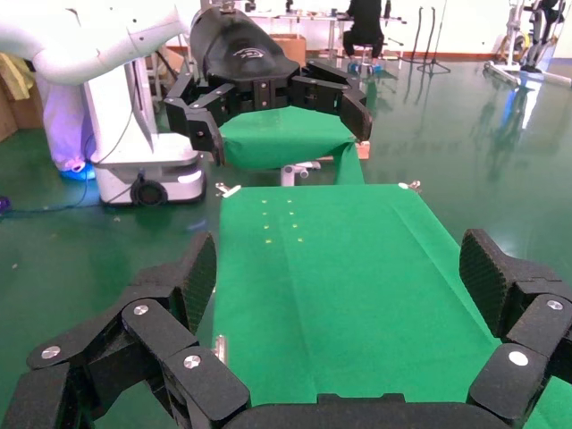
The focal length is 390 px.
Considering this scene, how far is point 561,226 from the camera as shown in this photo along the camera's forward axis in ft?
5.844

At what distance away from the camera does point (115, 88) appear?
1.629 metres

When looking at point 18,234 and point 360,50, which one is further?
point 360,50

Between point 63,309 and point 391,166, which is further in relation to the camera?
point 391,166

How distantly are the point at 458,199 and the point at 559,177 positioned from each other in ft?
2.396

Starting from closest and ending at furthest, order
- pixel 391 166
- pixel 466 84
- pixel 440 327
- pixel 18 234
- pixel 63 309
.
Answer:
1. pixel 440 327
2. pixel 63 309
3. pixel 18 234
4. pixel 391 166
5. pixel 466 84

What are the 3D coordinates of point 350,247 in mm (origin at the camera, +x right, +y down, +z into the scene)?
(145, 73, 858)

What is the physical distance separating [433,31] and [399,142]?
7.665 feet

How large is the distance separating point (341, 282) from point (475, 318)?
252 mm

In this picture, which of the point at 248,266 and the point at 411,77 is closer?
the point at 248,266

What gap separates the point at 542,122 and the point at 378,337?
3.000 meters

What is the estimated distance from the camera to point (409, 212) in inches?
38.10

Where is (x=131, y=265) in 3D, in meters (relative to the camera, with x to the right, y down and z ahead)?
(-0.587, 0.197, 1.533)

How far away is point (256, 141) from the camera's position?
1376 mm

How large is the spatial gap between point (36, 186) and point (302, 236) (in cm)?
173.3

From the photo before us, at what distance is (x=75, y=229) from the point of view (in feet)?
5.664

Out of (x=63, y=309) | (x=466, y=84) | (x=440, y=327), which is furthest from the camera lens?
(x=466, y=84)

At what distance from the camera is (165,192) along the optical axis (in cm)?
185.4

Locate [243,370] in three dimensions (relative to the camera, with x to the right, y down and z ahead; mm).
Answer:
(-65, 243, 608)

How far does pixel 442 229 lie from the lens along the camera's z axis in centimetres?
90.6

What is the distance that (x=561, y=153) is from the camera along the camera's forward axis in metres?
2.429

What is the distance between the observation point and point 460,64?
14.076ft

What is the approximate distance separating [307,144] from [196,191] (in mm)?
732
